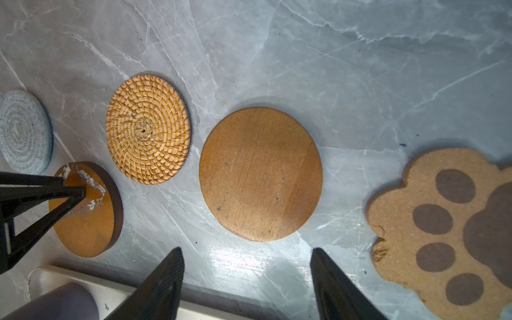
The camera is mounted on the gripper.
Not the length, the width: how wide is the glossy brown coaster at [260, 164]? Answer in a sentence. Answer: A gripper closing on the glossy brown coaster at [260, 164] needs an opening of about 4 inches.
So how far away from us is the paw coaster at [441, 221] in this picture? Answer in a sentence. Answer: Measured from the camera, the paw coaster at [441, 221] is 5 inches away.
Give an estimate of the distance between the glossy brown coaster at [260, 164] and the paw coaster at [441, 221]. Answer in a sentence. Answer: Going straight from the glossy brown coaster at [260, 164] to the paw coaster at [441, 221] covers 5 inches.
